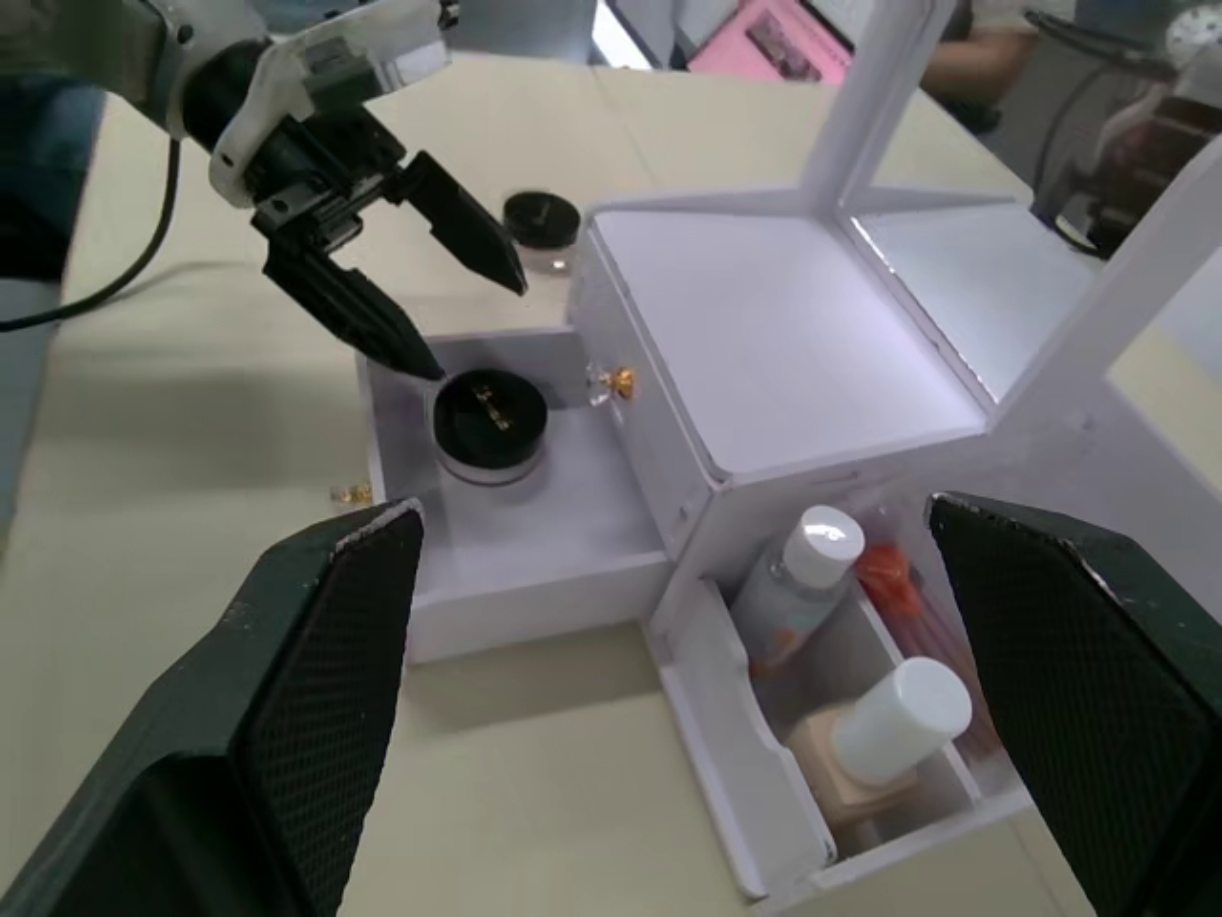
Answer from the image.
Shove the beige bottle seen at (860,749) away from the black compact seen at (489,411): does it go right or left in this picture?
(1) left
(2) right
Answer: 2
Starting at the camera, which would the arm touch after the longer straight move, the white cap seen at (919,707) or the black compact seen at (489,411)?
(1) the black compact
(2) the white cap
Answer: 1
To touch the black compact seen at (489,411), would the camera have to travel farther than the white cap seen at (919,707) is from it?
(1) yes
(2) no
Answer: 1
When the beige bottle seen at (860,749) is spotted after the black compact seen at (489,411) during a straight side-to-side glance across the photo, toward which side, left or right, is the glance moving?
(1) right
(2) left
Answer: 1
